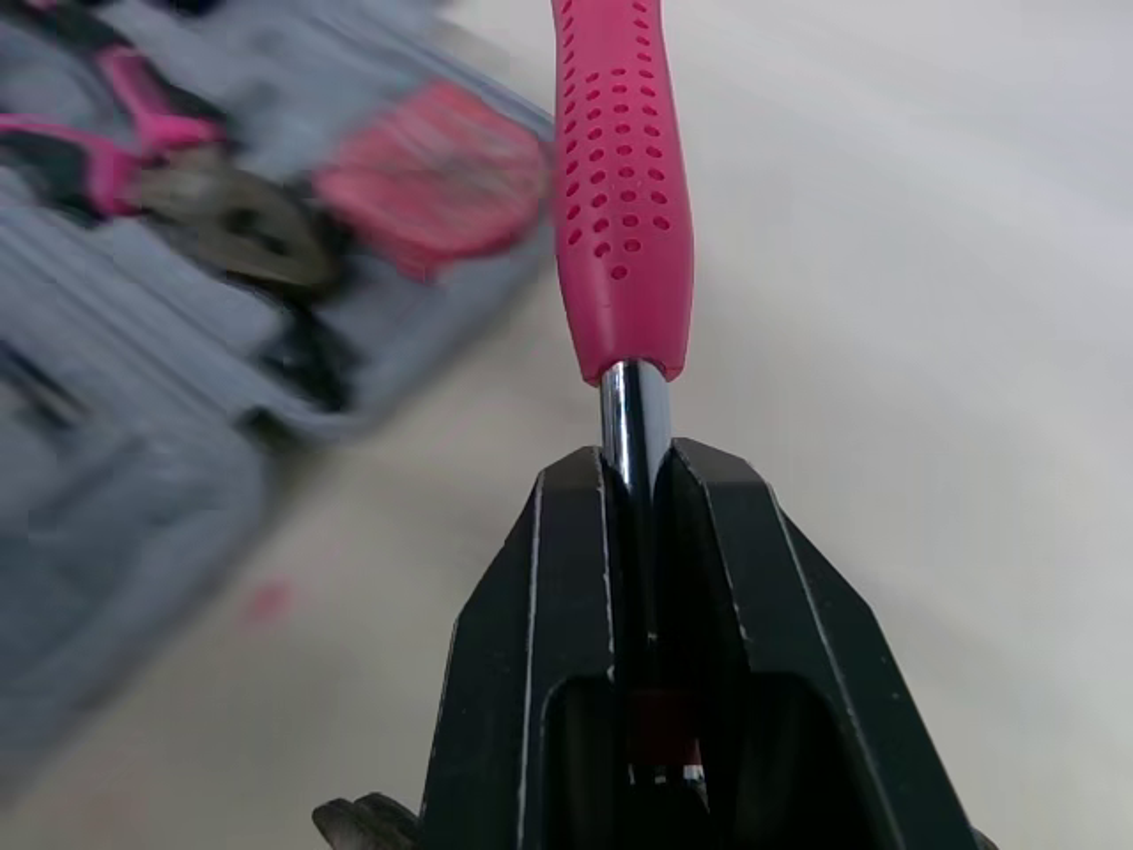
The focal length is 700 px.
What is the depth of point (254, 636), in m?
0.137
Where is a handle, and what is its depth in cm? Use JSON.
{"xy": [624, 222], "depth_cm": 10.4}
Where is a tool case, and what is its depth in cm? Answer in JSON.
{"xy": [131, 503], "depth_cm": 13.7}
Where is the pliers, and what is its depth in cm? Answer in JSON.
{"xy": [218, 213], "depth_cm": 16.8}
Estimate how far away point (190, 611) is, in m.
0.132
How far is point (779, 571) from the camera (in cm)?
6.3
